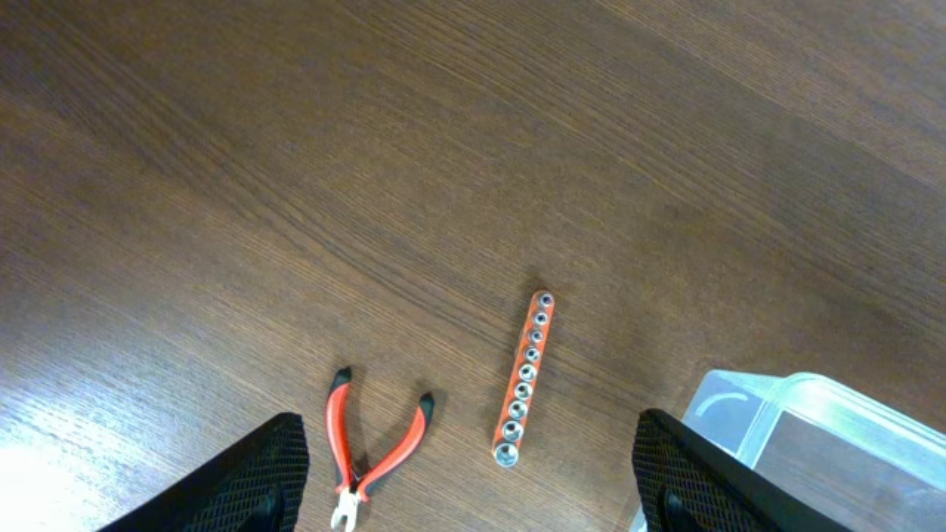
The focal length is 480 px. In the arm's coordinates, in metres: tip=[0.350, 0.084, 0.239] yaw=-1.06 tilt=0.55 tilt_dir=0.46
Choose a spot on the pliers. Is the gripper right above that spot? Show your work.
Pliers: at (352, 489)
Going straight down, the gripper lands at: (461, 347)
Offset right in the image ≈ -0.073 m
Offset up in the image ≈ -0.096 m
Image right, in the arm's axes = (cos(yaw), sin(yaw)) = (cos(-1.06), sin(-1.06)) = (0.489, -0.872)
Image up, in the arm's axes = (-sin(yaw), cos(yaw)) = (0.872, 0.489)
Move = offset right × image right + offset up × image up = -0.073 × (0.489, -0.872) + (-0.096) × (0.872, 0.489) = (-0.119, 0.017) m
Target = tip + move = (0.350, 0.084) + (-0.119, 0.017) = (0.231, 0.101) m
Length of the move = √((-0.119)² + 0.017²) = 0.120 m
Lined up (within 0.02 m)? 0.120 ≥ 0.02, so no
